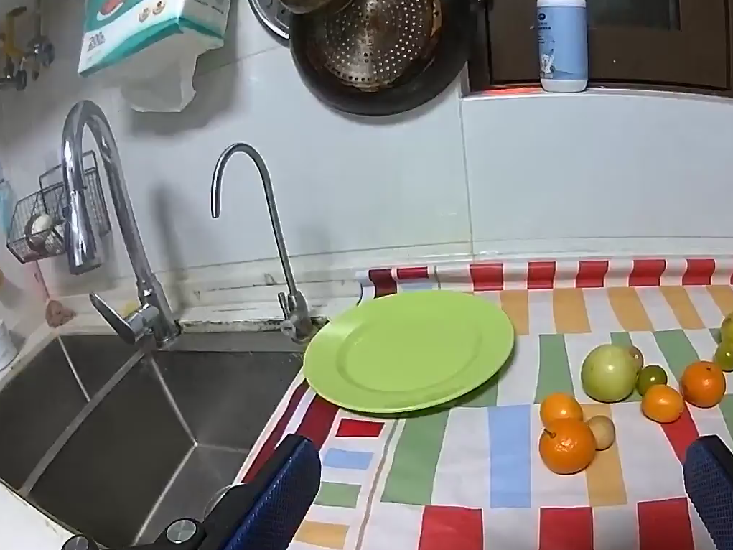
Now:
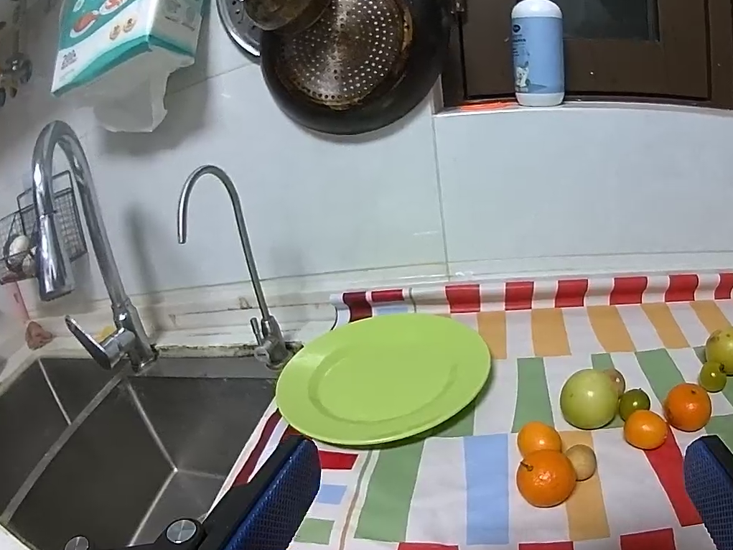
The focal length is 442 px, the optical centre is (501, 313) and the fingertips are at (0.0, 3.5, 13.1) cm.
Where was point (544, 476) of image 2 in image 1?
[566, 443]
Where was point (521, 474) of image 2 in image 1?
[544, 442]
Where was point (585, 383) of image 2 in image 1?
[605, 357]
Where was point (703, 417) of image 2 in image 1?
[718, 394]
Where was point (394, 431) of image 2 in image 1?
[420, 401]
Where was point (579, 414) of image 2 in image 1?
[599, 388]
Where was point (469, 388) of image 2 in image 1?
[492, 361]
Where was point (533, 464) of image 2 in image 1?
[556, 432]
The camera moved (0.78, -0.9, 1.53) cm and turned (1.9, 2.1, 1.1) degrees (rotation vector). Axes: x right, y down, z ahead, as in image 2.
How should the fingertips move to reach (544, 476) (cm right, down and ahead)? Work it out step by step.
In image 1: (566, 443)
Lens distortion: too large to triangulate
Depth ≈ 28.1 cm
Right of the camera ≈ 2.9 cm
Down from the camera ≈ 10.9 cm
Offset = (right, down, depth) - fingertips = (2.9, 10.9, 28.1) - (0.0, 3.5, 13.1) = (2.9, 7.4, 15.0) cm
Between the fingers? no
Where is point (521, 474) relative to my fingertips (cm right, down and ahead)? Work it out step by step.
In image 1: (544, 442)
Lens distortion: too large to triangulate
Depth ≈ 28.8 cm
Right of the camera ≈ 1.4 cm
Down from the camera ≈ 11.1 cm
Offset = (right, down, depth) - fingertips = (1.4, 11.1, 28.8) - (0.0, 3.5, 13.1) = (1.4, 7.6, 15.7) cm
Between the fingers? no
